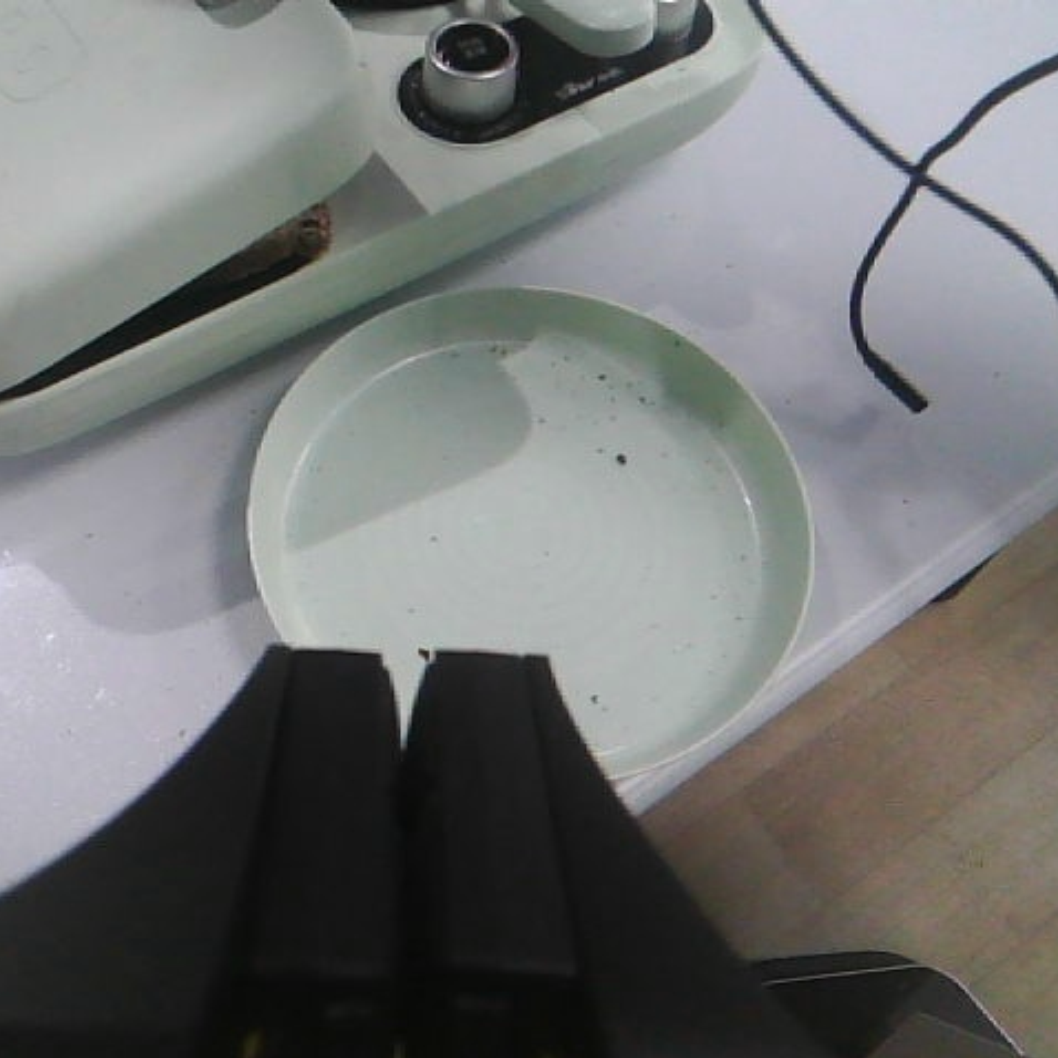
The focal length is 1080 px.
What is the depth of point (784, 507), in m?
0.368
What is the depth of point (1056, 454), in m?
0.398
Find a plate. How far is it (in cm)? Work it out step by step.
Pixel: (519, 470)
Opposite edges: (270, 423), (804, 606)
Size in the image = √((804 − 270)² + (606 − 423)²) = 564 px
Actual size ≈ 18.4 cm
Distance from the camera = focal length × actual size ÷ size in the image = 1080 × 18.4 ÷ 564 = 35.2 cm
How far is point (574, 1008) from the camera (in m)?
0.071
